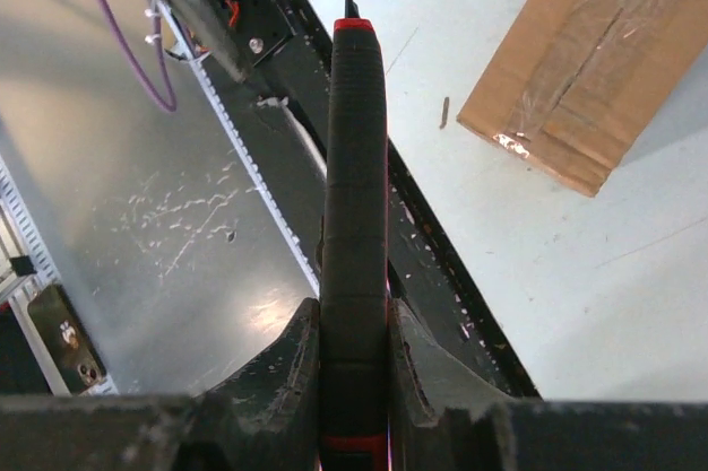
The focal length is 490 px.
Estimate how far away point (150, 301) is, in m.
0.601
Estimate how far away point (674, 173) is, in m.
0.373
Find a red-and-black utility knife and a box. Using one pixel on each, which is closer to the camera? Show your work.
Red-and-black utility knife: pixel (352, 401), depth ≈ 11.0 cm
Box: pixel (612, 32), depth ≈ 27.2 cm
Comparison: 11.0 < 27.2
Closer: red-and-black utility knife
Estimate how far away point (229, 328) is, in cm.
55.8
